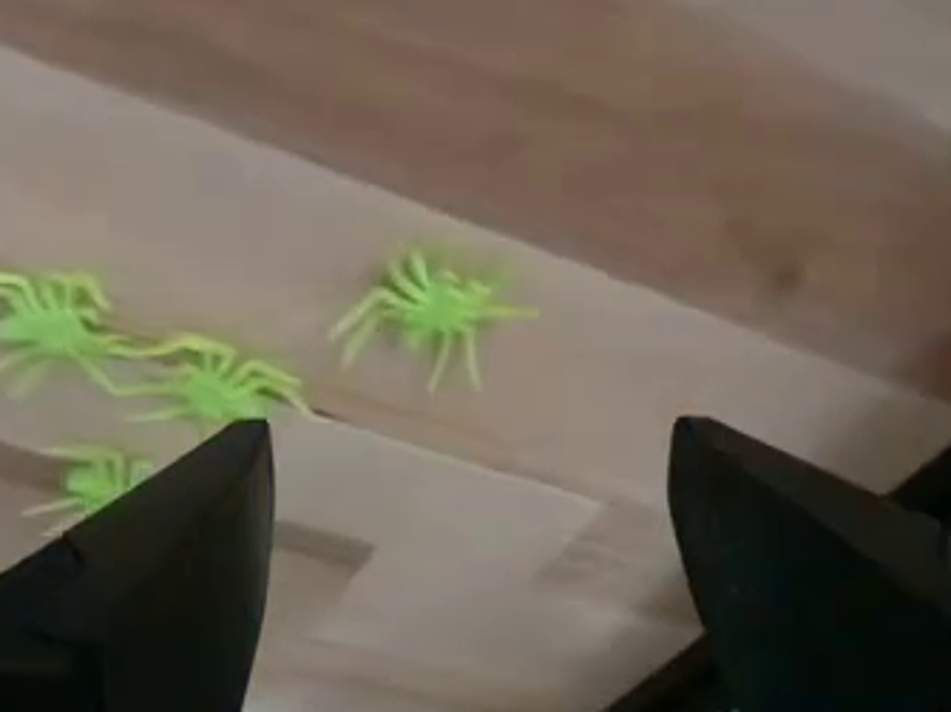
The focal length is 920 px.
Which way does the lime green Halloween decoration located at (432, 302) slide in the picture if it's pulled toward the lime green spider trinket located at (49, 302), left or right?
Left.
Which way, leftward or rightward in the camera's view, must the lime green Halloween decoration located at (432, 302) be slid to knock into the lime green spider trinket located at (49, 302)?
Leftward.
